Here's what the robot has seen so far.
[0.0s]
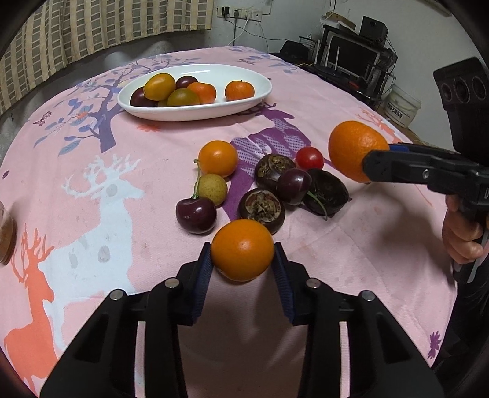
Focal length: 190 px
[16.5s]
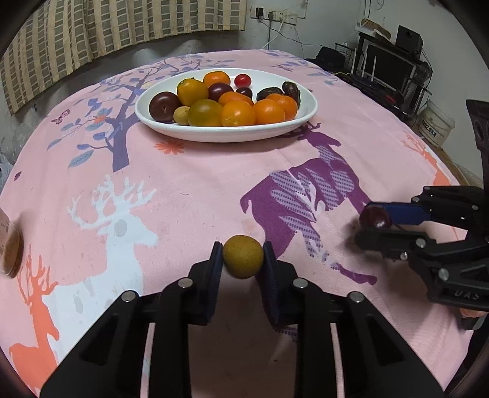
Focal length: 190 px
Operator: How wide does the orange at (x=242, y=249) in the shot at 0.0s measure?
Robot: 3.8 cm
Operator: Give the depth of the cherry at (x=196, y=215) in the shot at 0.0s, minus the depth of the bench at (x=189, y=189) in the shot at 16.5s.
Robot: -3.1 cm
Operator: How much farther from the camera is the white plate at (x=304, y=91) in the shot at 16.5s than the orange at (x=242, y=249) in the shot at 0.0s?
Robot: 14.9 cm
